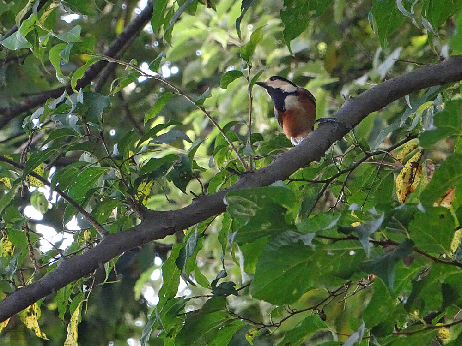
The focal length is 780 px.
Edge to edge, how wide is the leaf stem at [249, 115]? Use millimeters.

Approximately 3 millimeters

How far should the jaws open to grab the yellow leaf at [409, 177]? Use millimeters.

Approximately 27 millimeters

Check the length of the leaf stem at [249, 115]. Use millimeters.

Approximately 122 millimeters

